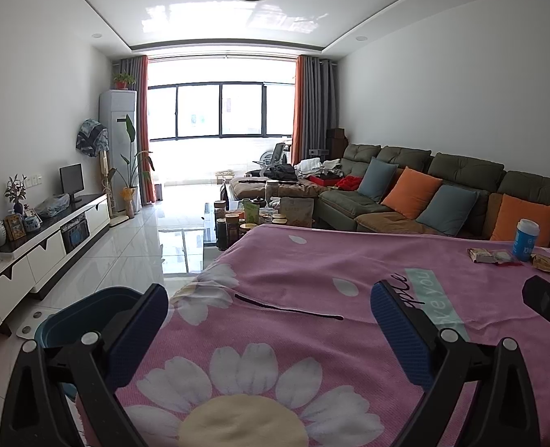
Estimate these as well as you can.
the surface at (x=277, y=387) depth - 16 cm
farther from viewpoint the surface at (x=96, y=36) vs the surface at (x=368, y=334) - The surface at (x=96, y=36)
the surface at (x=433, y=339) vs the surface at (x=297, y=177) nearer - The surface at (x=433, y=339)
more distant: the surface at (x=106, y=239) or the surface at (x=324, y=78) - The surface at (x=324, y=78)
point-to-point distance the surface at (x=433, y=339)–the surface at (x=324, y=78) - 402 cm
